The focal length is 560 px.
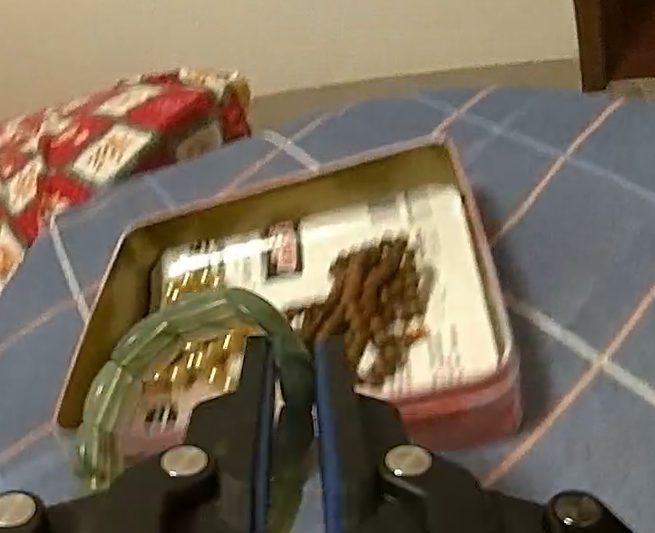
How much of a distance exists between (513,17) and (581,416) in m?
1.286

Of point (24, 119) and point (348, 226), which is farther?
point (24, 119)

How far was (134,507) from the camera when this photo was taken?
6.7cm

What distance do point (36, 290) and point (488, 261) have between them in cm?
31.8

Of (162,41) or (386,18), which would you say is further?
(162,41)

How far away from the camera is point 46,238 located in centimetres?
40.8

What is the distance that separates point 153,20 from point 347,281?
4.995 feet

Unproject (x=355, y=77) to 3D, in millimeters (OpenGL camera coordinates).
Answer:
(82, 521, -1482)

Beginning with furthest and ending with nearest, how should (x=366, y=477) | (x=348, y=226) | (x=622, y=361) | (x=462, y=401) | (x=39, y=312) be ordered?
(x=39, y=312), (x=348, y=226), (x=622, y=361), (x=462, y=401), (x=366, y=477)

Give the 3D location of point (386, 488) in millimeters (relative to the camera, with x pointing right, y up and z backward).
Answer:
(9, -33, -77)

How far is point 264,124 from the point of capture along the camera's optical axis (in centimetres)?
167.1

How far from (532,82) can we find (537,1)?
229 millimetres

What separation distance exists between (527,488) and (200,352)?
0.171 metres

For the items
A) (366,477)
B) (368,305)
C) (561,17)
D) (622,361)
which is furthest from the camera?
(561,17)

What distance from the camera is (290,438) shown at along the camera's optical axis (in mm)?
117

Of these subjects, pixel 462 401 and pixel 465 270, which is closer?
pixel 462 401

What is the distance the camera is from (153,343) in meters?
0.125

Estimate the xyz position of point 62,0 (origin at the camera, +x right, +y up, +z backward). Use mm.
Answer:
(-842, 839, -1481)

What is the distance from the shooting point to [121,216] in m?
0.401

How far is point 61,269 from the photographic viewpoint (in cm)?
37.7

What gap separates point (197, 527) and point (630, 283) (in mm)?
222

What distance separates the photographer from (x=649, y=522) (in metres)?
0.158

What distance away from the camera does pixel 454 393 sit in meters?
0.181
